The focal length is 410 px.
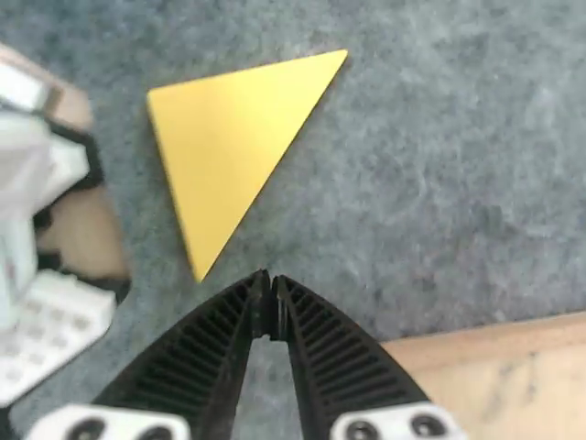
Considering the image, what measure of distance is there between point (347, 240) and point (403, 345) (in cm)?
5.8

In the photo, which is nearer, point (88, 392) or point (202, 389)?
point (202, 389)

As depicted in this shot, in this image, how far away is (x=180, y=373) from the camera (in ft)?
0.286

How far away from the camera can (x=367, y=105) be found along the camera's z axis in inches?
6.81

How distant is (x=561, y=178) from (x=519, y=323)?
2.77 inches

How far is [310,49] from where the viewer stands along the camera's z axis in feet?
0.543

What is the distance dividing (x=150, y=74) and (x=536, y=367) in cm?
21.9

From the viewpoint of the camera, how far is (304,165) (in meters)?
0.174

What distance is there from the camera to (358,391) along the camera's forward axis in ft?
0.275

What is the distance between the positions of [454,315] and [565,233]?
6.4cm

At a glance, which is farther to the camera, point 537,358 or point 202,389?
point 537,358

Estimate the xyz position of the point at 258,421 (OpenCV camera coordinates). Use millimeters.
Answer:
(-15, 98, 200)

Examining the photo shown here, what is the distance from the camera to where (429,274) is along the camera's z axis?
190 millimetres

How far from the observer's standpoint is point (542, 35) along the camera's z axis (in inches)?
6.96

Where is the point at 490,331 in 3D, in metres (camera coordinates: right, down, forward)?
(0.095, 0.054, 0.197)

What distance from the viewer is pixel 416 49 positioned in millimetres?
172

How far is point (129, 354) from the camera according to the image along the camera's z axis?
7.40 inches

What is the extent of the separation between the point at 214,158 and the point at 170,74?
3.6 cm

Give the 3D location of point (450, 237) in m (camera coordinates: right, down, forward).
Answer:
(0.072, 0.010, 0.188)

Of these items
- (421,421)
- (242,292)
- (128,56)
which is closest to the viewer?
(421,421)

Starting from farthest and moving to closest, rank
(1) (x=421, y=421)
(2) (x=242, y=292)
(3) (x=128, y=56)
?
(3) (x=128, y=56)
(2) (x=242, y=292)
(1) (x=421, y=421)

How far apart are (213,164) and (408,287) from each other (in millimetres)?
103

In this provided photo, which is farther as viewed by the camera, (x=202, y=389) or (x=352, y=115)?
(x=352, y=115)
